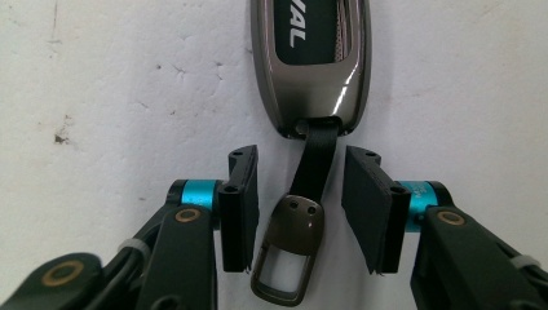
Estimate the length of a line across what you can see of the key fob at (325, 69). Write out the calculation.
Actual size ≈ 4.0 cm
Edge pixels: (256, 69), (370, 69)
Apparent size = 370 - 256 = 114 px
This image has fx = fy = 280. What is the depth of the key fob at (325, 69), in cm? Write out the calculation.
Distance = focal length · actual size / apparent size = 280 · 4.0 / 114 = 9.8 cm
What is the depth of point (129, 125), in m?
0.12
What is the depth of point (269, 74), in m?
0.10
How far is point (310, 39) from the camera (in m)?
0.10
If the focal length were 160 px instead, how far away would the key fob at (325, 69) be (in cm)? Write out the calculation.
Distance = focal length · actual size / apparent size = 160 · 4.0 / 114 = 5.6 cm
